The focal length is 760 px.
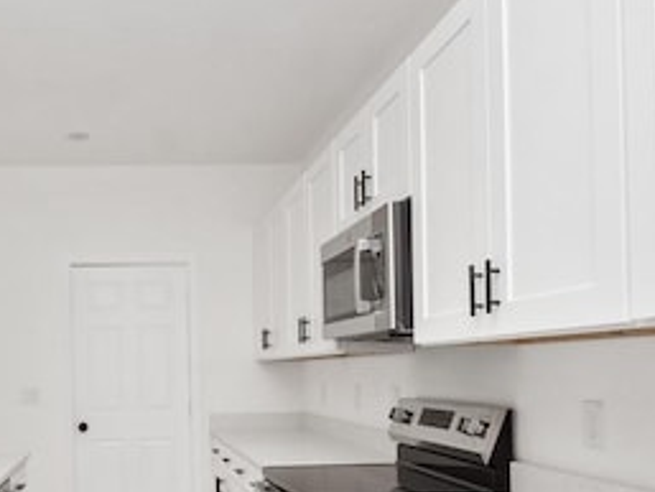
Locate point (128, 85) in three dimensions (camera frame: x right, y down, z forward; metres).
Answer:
(-0.98, -0.76, 3.74)

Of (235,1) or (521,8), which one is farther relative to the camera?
(235,1)

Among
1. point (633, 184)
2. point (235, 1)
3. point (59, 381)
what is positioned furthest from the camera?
point (59, 381)

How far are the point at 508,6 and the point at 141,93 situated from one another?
7.92 feet

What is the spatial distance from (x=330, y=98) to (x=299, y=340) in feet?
4.14

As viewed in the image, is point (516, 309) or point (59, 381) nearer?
point (516, 309)

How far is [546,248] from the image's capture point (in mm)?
1639

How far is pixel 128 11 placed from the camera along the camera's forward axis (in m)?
3.01

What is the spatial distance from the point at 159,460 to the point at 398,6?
311cm

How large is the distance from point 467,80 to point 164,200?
3.42 metres

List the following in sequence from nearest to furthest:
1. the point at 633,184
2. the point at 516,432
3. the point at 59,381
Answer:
the point at 633,184 < the point at 516,432 < the point at 59,381

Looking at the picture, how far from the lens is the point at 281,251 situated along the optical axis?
169 inches

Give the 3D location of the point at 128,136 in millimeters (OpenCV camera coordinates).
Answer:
(-1188, -635, 4508)

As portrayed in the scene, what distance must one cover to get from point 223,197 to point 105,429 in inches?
68.9

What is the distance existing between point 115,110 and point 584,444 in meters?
2.96

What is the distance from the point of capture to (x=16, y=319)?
15.5 feet

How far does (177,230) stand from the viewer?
16.8 ft

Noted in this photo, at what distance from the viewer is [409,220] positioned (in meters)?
2.38

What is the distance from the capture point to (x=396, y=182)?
2.49 m

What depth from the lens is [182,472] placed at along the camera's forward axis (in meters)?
4.84

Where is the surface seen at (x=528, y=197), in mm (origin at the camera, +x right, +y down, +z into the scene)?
(390, -83, 1714)

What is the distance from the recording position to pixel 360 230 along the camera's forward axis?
2.70 m

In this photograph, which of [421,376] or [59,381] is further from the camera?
[59,381]
